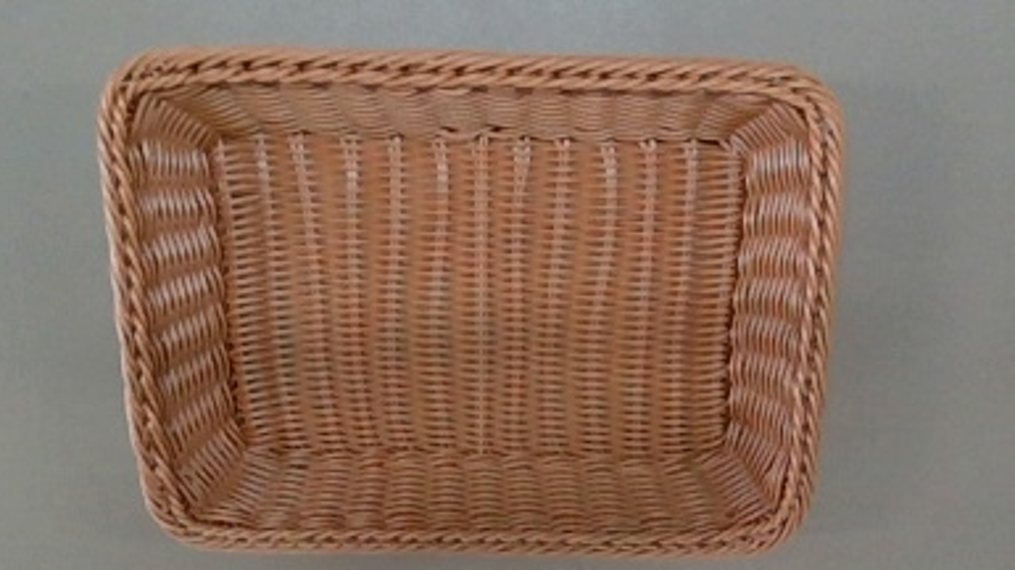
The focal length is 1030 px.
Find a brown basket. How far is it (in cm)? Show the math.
Pixel: (454, 299)
Edge pixels: (118, 295), (830, 311)
Span in the image = √((830 - 118)² + (311 - 295)²) = 712 px
Physical span ≈ 34.0 cm
Distance from the camera = focal length · physical span / span in the image = 1030 · 34.0 / 712 = 49.2 cm
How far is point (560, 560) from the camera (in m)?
0.60
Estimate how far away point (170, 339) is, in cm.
50.6
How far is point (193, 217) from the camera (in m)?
0.51
